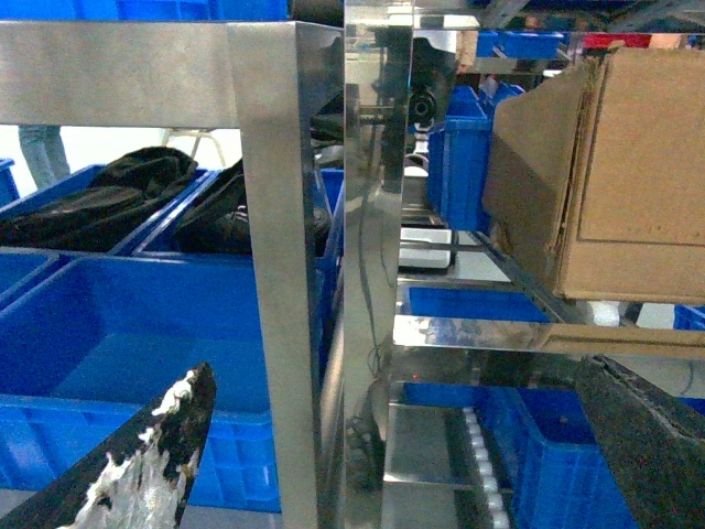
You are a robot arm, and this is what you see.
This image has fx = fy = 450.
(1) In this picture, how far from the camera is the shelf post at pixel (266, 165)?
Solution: 272mm
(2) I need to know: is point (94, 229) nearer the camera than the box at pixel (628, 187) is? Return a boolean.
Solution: false
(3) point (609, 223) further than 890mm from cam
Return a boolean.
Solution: false
